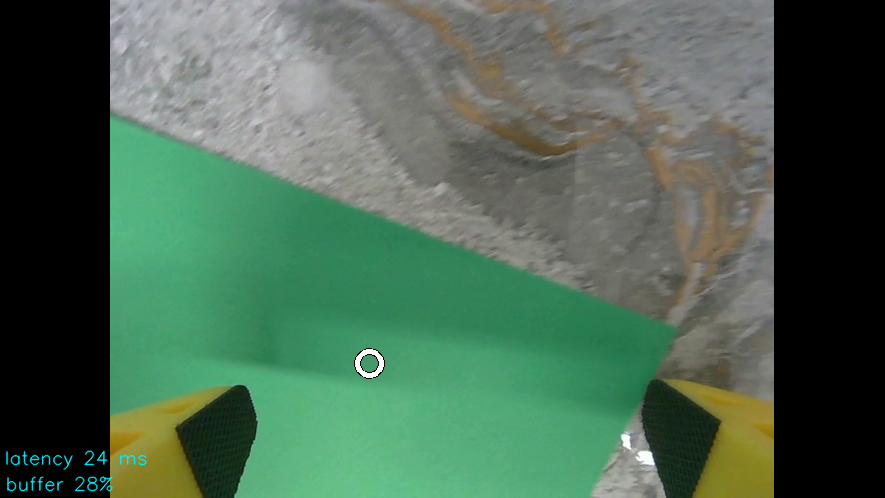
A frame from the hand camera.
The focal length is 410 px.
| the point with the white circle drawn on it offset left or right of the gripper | Left 0.8 in. |
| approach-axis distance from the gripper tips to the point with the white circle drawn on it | 0.5 in. |
